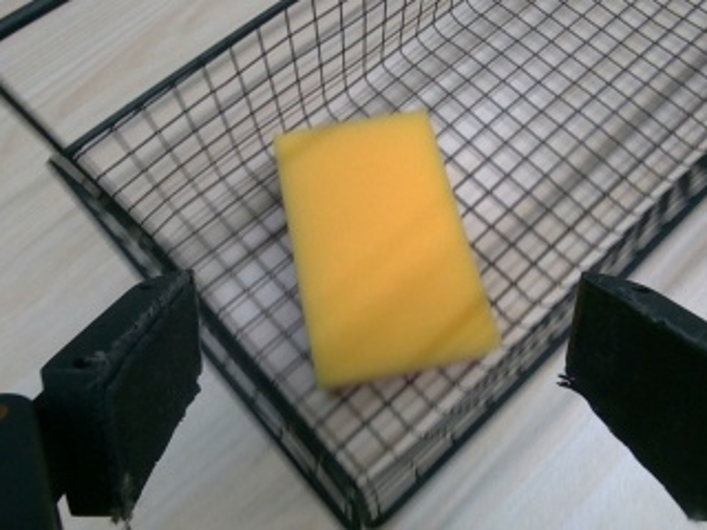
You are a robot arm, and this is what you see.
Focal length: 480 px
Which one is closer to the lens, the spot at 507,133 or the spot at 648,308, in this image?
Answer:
the spot at 648,308
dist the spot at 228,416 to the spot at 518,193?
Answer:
Close to 16.7 cm.
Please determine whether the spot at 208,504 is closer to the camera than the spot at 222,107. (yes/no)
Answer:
yes
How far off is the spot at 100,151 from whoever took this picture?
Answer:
24.2 cm, roughly.
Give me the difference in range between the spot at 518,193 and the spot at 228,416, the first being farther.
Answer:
Around 3.2 cm deeper.
